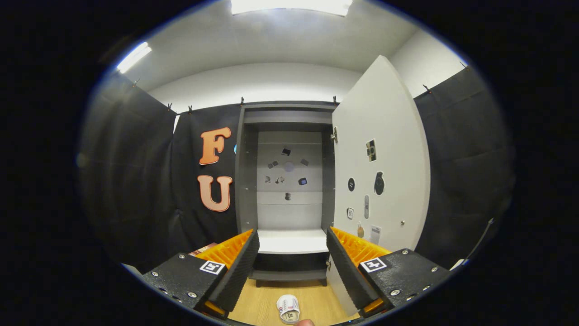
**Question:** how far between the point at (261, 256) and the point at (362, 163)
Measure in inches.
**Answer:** 29.3

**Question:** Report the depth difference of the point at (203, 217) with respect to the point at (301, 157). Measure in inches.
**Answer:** 5.4

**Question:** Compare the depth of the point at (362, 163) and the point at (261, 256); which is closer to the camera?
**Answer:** point at (362, 163)

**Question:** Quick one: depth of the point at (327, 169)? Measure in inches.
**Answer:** 26.4

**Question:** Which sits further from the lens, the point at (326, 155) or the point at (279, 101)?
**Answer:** point at (279, 101)

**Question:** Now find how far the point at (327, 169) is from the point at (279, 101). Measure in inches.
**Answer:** 29.8

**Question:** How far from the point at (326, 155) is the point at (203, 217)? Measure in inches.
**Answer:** 39.4

